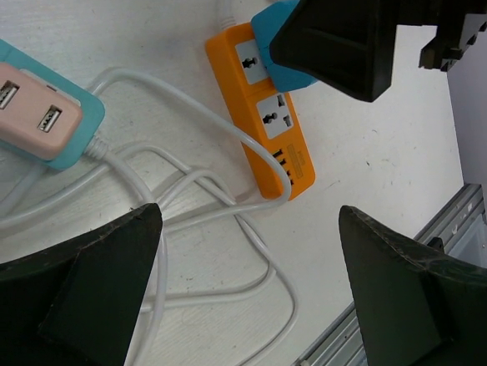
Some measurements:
Input: Distance of the blue plug at (268, 22) from the gripper fingertips?
Output: 170 millimeters
